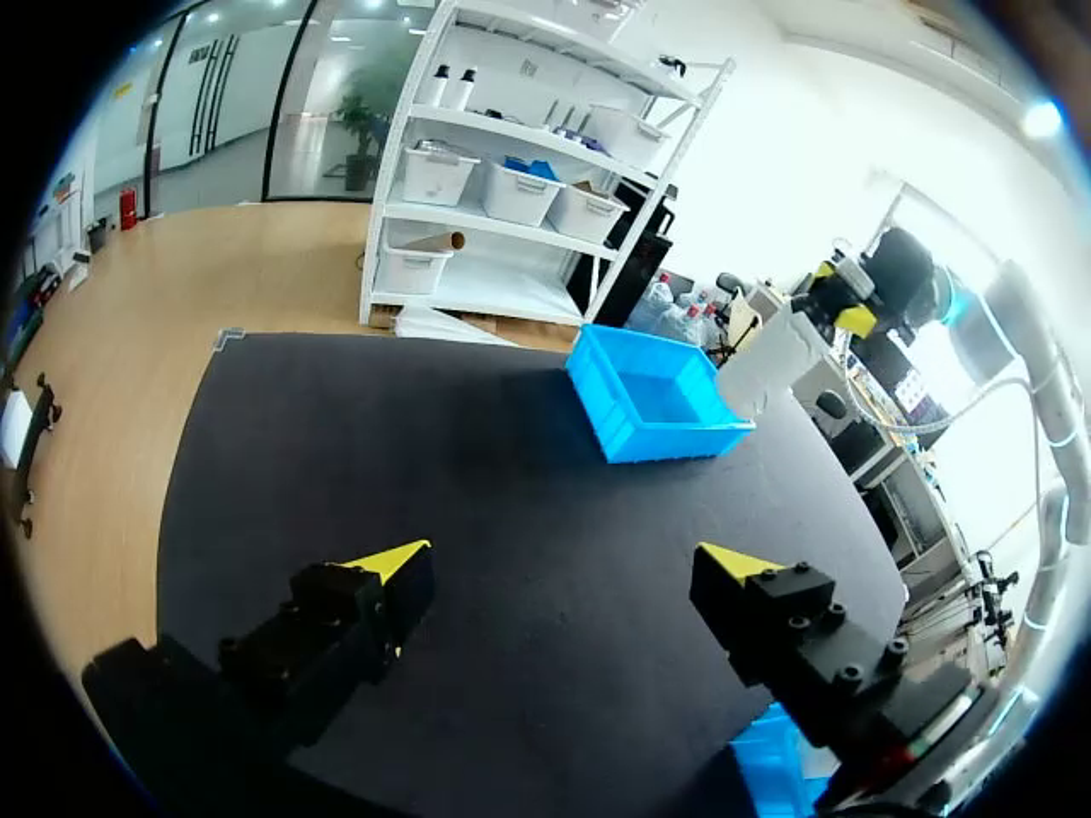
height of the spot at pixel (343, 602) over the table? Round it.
20 cm
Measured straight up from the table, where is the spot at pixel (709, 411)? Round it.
3 cm
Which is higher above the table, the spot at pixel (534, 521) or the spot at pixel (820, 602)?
the spot at pixel (820, 602)
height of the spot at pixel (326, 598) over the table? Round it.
19 cm
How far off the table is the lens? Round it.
28 cm
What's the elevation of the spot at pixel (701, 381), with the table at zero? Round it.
4 cm
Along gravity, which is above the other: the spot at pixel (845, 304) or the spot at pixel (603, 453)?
the spot at pixel (845, 304)
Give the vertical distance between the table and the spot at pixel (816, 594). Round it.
24 cm
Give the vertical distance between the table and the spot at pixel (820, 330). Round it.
25 cm
